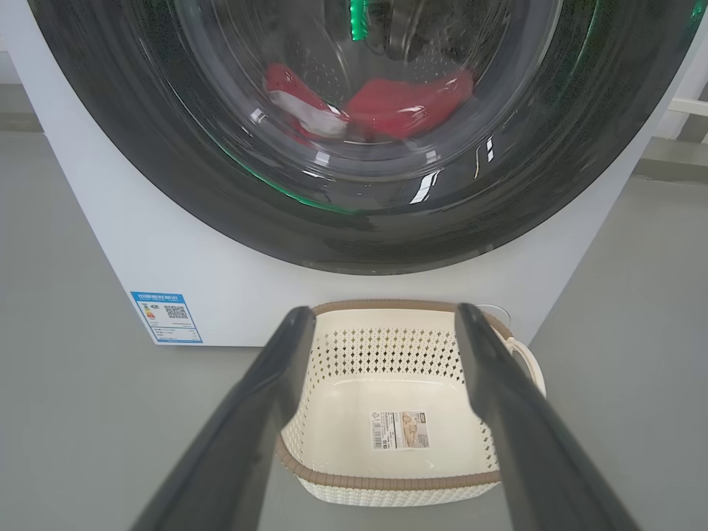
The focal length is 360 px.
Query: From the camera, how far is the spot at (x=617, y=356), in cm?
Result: about 64.0 cm
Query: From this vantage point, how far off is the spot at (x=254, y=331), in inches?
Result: about 20.3 in
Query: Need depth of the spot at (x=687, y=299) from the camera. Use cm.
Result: about 79.8 cm
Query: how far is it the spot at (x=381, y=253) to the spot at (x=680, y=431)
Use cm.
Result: about 60.9 cm
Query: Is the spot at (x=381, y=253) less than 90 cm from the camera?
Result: yes
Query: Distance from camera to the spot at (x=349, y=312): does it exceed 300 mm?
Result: yes
